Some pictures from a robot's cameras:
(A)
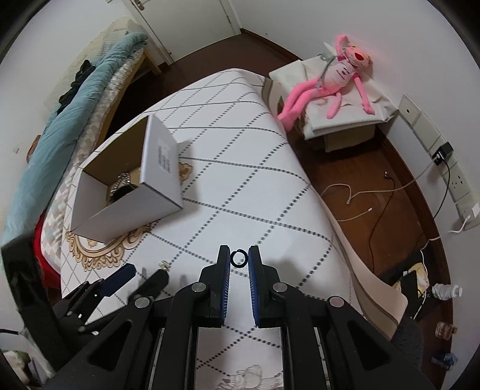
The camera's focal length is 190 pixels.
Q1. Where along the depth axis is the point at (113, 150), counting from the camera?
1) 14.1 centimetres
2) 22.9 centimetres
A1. 2) 22.9 centimetres

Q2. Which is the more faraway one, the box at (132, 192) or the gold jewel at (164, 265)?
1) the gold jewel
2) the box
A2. 1) the gold jewel

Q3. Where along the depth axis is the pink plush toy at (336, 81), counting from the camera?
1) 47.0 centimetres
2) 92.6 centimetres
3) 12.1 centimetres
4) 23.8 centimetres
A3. 1) 47.0 centimetres

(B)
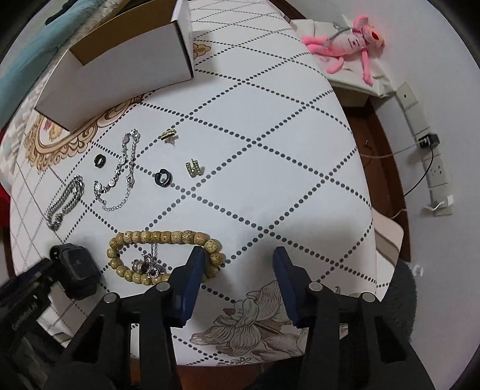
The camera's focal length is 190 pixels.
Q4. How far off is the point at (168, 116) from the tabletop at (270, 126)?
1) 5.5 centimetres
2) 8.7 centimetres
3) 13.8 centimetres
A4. 2) 8.7 centimetres

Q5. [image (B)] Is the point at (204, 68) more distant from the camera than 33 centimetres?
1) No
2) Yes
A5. 1) No

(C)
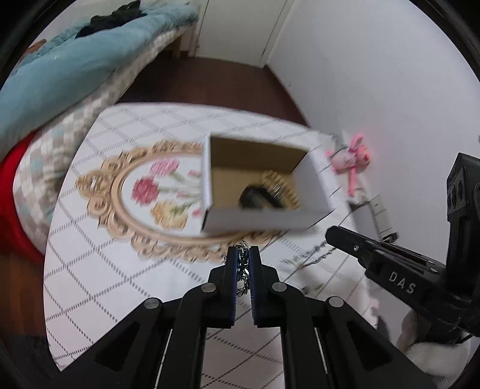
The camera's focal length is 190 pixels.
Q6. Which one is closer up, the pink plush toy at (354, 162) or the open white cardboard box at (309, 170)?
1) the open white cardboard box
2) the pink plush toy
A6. 1) the open white cardboard box

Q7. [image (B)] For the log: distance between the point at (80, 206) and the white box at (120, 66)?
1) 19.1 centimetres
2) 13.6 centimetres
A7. 2) 13.6 centimetres

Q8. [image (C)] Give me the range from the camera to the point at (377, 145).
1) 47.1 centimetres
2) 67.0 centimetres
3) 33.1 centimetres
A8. 2) 67.0 centimetres

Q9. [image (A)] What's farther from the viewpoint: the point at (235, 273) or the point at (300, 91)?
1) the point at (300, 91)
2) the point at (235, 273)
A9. 1) the point at (300, 91)

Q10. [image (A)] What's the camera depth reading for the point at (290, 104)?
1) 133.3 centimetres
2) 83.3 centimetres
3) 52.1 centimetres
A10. 3) 52.1 centimetres

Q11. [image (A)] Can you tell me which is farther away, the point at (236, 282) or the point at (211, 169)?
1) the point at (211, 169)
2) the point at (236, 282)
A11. 1) the point at (211, 169)

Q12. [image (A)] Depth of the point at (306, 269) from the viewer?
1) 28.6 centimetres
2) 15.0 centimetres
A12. 2) 15.0 centimetres

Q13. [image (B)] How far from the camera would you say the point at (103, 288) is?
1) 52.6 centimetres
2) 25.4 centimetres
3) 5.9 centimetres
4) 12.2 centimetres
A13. 4) 12.2 centimetres

